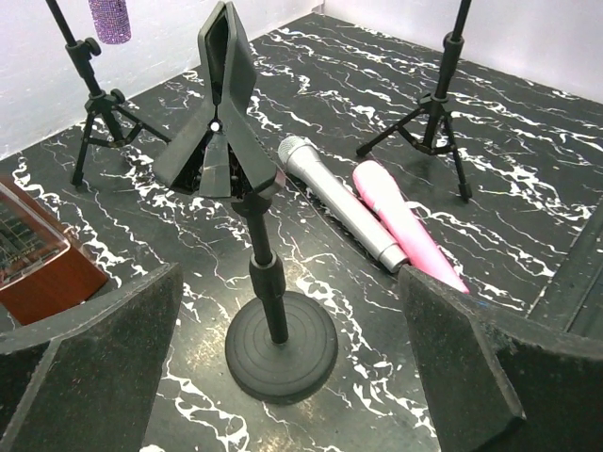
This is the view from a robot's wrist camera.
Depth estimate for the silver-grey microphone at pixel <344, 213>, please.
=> approximately 17.2 in
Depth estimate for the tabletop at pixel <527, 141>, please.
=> approximately 21.3 in
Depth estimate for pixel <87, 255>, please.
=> approximately 16.4 in
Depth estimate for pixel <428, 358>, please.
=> approximately 4.7 in
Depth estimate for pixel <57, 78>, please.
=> approximately 23.0 in
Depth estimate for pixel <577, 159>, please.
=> approximately 20.2 in
